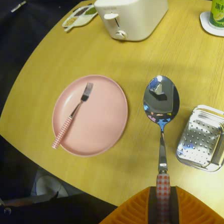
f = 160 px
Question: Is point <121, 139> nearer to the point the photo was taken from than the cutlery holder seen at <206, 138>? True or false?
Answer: false

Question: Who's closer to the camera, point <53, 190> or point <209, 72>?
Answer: point <209, 72>

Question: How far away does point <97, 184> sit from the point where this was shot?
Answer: ~13.3 inches

